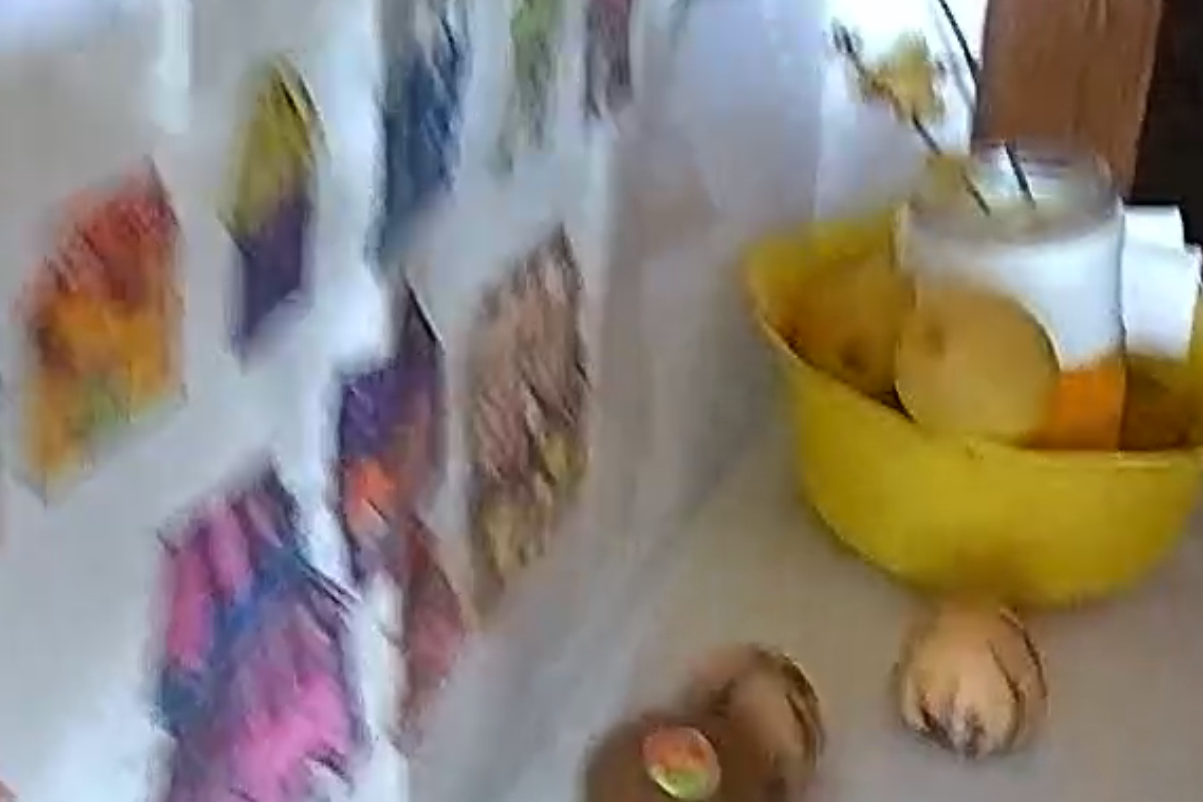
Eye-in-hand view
With respect to the sticker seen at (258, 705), the yellow bowl seen at (1011, 523) is positioned to the right in the frame.
To reach the yellow fruit seen at (975, 360), the sticker would have to move horizontally in the image, toward the right.
Compared with the sticker, the yellow fruit seen at (975, 360) is, in distance from the camera, farther.
the yellow bowl seen at (1011, 523) is the destination; in depth from the camera, the sticker goes farther
The sticker is the target; the vertical direction the yellow fruit seen at (975, 360) needs to travel in the image is down.
The answer for where the yellow fruit seen at (975, 360) is vertically in the image relative to the yellow bowl seen at (1011, 523) is up.
